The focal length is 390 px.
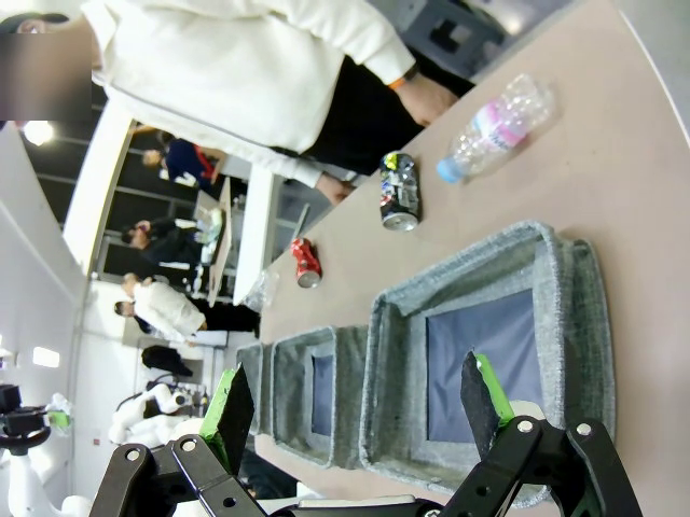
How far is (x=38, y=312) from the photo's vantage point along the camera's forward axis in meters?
3.126

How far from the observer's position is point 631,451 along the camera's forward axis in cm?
23.0

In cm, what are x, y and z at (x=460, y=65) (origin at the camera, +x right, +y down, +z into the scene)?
(49.9, -86.7, 145.9)

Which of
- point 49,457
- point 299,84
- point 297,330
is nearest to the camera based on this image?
point 299,84

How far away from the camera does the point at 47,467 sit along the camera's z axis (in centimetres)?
294.0

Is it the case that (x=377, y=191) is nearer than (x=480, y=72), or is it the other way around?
(x=377, y=191)

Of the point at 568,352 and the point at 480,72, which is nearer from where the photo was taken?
the point at 568,352

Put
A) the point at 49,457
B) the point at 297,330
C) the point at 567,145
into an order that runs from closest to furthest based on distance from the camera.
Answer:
the point at 567,145 < the point at 297,330 < the point at 49,457

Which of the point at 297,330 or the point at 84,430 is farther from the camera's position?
the point at 84,430

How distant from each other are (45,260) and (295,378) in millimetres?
3787

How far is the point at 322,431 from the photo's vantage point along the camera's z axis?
71.8cm

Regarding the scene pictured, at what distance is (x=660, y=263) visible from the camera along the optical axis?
0.241m

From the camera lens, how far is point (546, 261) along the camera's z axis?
0.277m

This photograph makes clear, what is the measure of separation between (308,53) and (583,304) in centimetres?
59.6

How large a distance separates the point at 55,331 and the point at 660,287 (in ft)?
16.324

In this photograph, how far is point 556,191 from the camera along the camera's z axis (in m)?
0.351

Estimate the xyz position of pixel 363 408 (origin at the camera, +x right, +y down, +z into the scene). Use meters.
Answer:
(0.026, 0.170, 0.466)

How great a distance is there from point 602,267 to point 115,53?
0.790 m

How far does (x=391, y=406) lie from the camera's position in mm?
482

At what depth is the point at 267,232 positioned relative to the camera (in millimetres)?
2357

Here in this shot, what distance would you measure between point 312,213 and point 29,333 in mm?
3034

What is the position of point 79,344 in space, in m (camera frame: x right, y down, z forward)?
(-3.532, 0.988, 4.402)

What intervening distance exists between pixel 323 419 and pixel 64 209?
5006 millimetres
